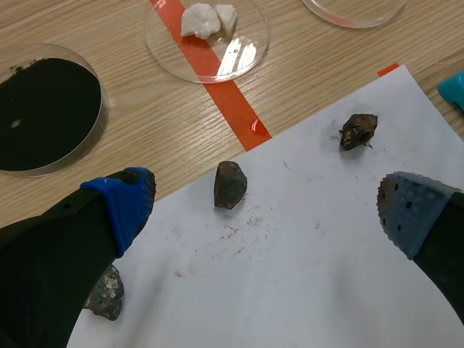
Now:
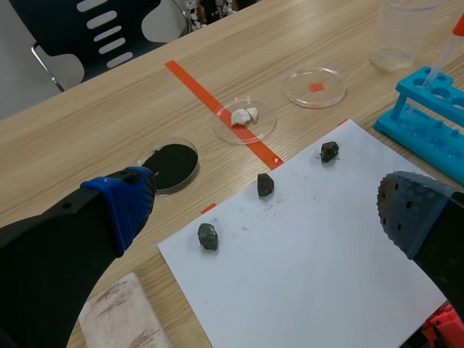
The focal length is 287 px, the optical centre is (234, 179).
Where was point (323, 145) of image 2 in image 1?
[352, 119]
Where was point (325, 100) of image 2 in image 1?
[364, 14]
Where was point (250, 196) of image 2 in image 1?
[198, 203]
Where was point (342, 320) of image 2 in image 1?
out of view
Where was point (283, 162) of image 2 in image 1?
[269, 137]
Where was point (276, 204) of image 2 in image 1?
[245, 227]
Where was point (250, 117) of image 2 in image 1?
[220, 26]
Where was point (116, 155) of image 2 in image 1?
out of view
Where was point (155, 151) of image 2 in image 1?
[18, 68]
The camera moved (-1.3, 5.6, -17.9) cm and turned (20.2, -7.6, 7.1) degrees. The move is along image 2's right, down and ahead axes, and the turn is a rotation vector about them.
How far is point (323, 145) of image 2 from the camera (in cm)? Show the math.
In image 1: (352, 119)
Lens distortion: small
Corrected for the turn = (352, 119) rotated by (-20.2, 7.6, -7.1) degrees = (394, 203)
Parallax in x = 394 − 323 = 71 px
Pixels from centre = 394 − 234 = 160 px
Depth = (focal length × move right − pixels from centre × move ahead) ÷ parallax = (287 × (-1.3) − 160 × (-17.9)) ÷ 71 = (-373.1 − (-2864)) ÷ 71 = 2490.9 ÷ 71 = 35.1 cm
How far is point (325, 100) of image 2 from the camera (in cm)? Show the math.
In image 1: (364, 14)
Lens distortion: small
Corrected for the turn = (364, 14) rotated by (-20.2, 7.6, -7.1) degrees = (377, 109)
Parallax in x = 377 − 325 = 52 px
Pixels from centre = 377 − 234 = 143 px
Depth = (focal length × move right − pixels from centre × move ahead) ÷ parallax = (287 × (-1.3) − 143 × (-17.9)) ÷ 52 = (-373.1 − (-2559.7)) ÷ 52 = 2186.6 ÷ 52 = 42.0 cm
